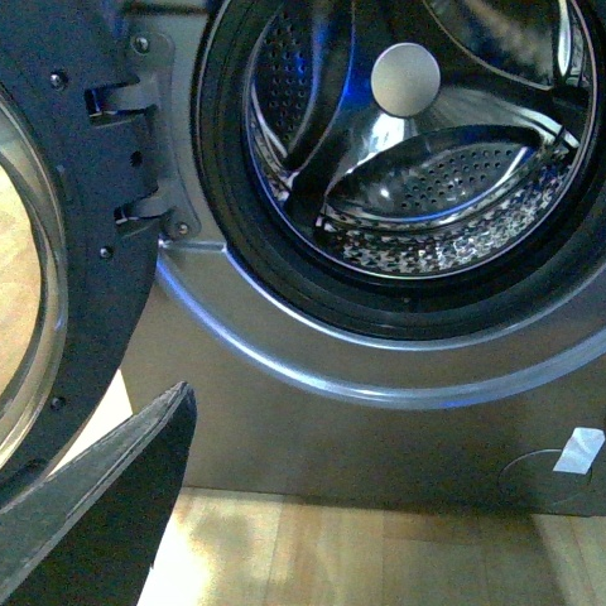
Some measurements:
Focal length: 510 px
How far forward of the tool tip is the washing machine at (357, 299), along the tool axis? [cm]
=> 38.4 centimeters
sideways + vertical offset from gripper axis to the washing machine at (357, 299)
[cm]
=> right 0.1 centimeters / down 18.8 centimeters
